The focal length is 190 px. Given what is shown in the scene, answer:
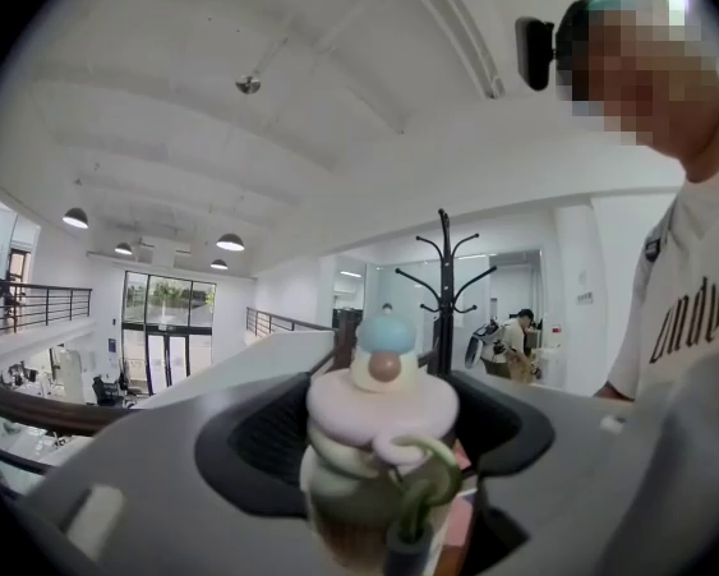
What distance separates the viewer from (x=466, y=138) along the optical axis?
1.443 m

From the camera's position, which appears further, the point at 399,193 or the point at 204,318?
the point at 204,318

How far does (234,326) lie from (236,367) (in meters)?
5.676

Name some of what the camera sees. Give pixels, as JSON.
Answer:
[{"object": "container", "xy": [377, 462]}]

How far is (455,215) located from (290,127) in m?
2.533

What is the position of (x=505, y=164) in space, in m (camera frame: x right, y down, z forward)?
(1.214, -1.055, 1.187)

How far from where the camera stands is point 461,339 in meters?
3.203

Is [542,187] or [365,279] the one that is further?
[365,279]

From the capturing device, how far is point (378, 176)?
227.8cm

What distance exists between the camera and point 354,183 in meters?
2.630

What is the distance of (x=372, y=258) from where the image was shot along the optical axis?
443.8cm

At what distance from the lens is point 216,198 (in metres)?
3.572

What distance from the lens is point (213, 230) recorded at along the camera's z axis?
485.5 cm

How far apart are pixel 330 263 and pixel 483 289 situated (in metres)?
2.820

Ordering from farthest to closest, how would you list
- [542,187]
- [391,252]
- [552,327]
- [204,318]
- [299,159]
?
[204,318] > [391,252] > [299,159] > [552,327] > [542,187]

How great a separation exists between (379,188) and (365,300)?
9.014ft

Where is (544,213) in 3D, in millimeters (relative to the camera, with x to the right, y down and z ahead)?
(2975, -1196, 2189)

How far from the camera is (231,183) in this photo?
3.160 meters
